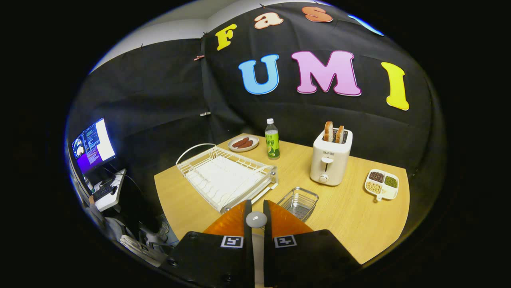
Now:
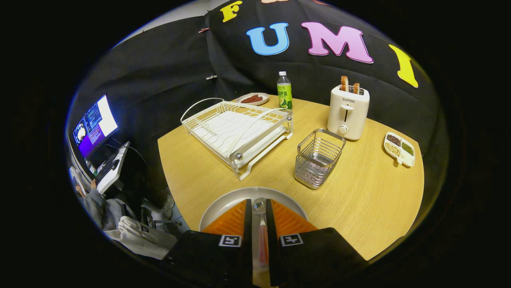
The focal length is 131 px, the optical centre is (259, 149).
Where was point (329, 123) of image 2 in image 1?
[312, 172]
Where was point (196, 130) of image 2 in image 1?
[190, 175]
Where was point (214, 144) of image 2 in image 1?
[208, 194]
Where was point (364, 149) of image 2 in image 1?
[344, 192]
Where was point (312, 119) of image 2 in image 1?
[297, 166]
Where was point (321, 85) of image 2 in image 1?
[309, 126]
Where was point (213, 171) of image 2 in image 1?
[208, 216]
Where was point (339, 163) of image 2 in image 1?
[317, 209]
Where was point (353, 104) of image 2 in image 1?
[333, 156]
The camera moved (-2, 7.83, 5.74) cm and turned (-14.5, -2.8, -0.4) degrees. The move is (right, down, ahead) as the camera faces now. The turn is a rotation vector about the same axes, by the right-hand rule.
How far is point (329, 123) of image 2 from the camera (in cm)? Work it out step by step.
Same point in image 1: (312, 172)
Lens distortion: too large to triangulate
Estimated depth ~ 36.4 cm
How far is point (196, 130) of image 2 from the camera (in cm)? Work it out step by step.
Same point in image 1: (190, 175)
Lens distortion: too large to triangulate
Estimated depth ~ 52.7 cm
